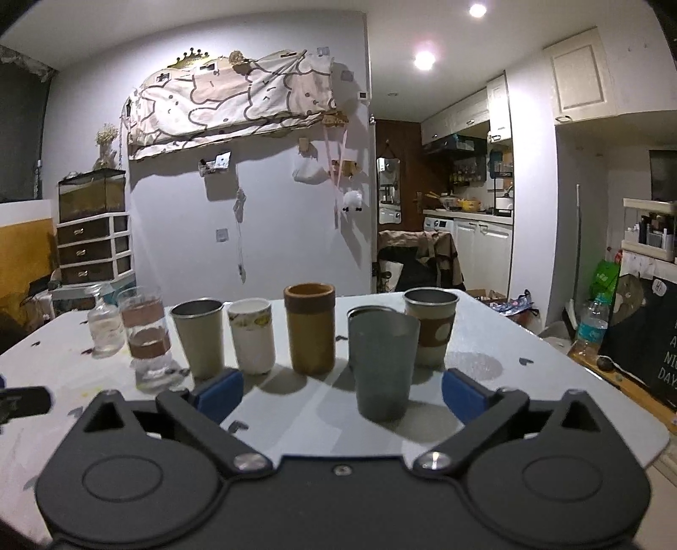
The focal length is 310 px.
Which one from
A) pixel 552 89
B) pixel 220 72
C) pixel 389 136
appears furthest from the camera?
pixel 389 136

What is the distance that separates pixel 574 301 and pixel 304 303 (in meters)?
1.70

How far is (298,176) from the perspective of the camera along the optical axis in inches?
49.47

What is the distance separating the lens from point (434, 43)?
1.39 m

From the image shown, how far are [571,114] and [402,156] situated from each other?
2392 mm

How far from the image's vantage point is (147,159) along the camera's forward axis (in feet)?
3.68

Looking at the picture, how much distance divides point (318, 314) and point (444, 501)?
14.82 inches

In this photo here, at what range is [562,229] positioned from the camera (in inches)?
55.84

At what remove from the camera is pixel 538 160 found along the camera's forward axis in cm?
147.6

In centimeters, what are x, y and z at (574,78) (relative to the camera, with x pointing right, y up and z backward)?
(115.2, 108.4, -97.7)

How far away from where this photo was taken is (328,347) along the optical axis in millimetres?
440

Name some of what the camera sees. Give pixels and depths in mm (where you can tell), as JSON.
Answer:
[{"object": "white patterned cup", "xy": [252, 334], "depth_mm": 409}, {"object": "dark green cup", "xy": [364, 314]}, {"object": "brown cylinder cup", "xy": [309, 334], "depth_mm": 423}, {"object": "beige metal cup", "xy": [198, 336], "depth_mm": 396}, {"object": "brown sleeve", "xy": [431, 328], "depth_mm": 420}, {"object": "upside-down stemmed glass", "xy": [103, 325]}]

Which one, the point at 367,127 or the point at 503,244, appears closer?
the point at 367,127

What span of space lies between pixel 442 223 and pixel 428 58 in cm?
165.3

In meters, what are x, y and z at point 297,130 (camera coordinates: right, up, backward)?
(-0.205, 0.694, -1.199)

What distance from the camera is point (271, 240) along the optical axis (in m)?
1.32

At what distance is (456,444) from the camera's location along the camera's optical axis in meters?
0.06

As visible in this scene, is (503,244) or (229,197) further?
(503,244)
